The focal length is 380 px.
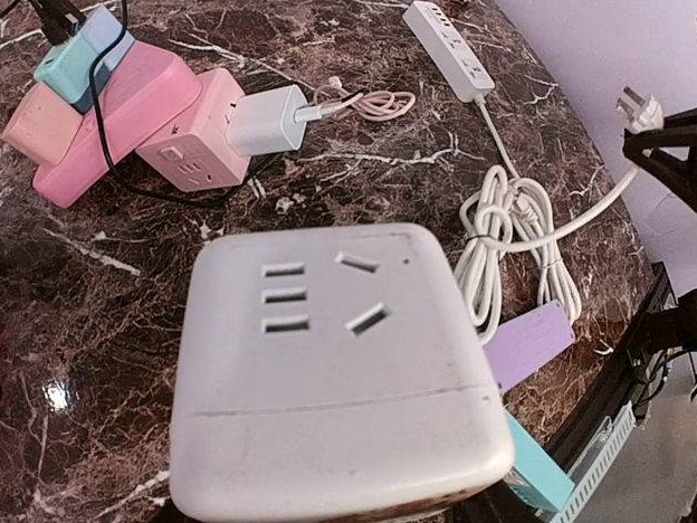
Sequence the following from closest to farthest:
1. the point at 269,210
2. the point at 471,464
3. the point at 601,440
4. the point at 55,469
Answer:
the point at 471,464 → the point at 55,469 → the point at 269,210 → the point at 601,440

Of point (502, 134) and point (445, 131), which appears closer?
point (445, 131)

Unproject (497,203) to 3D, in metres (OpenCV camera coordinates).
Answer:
(0.141, -0.054, 0.341)

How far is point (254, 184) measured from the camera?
0.29 meters

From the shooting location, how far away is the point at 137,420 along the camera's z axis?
0.21m

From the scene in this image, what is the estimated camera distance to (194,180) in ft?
0.82

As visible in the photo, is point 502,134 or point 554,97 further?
point 554,97

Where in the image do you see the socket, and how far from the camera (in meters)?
[324, 374], 0.057 meters

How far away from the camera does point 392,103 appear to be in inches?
9.12

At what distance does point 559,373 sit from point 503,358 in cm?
14.2

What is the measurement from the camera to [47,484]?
0.553ft

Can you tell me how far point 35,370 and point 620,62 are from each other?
90.3cm

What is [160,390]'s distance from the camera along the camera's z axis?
0.22 meters

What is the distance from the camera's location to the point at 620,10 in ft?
1.57

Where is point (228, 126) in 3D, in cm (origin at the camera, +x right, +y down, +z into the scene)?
(-7.6, -8.6, 22.6)

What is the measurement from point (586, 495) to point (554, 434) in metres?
0.12

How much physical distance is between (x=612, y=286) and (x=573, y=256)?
11.1 centimetres

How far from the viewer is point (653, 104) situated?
19.8 cm
